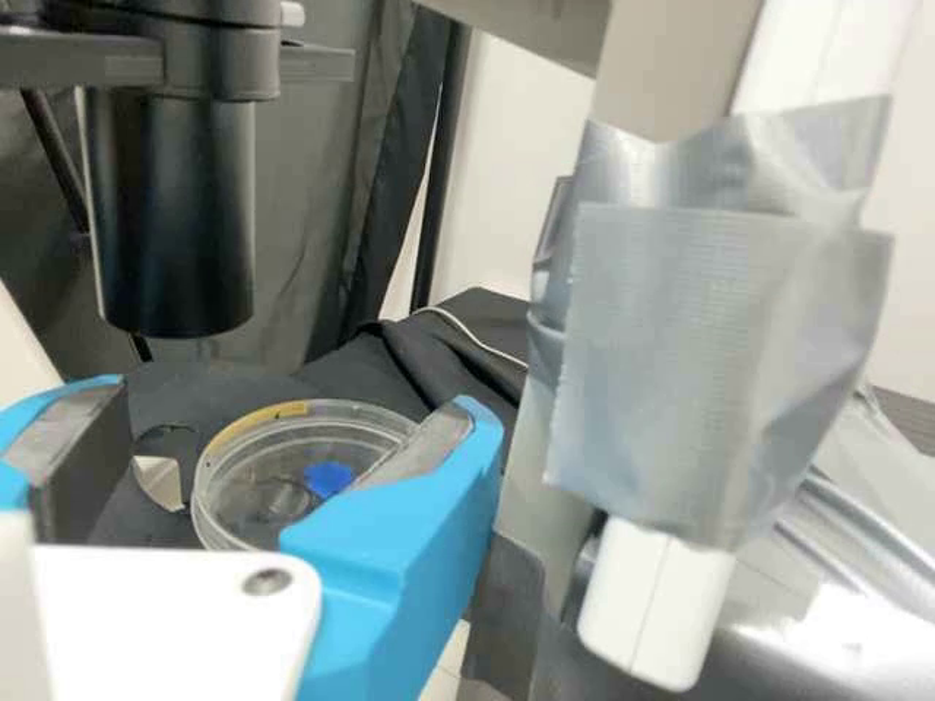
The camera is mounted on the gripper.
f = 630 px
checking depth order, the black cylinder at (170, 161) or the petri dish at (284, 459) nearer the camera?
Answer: black cylinder
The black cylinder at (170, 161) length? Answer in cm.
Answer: 6.9
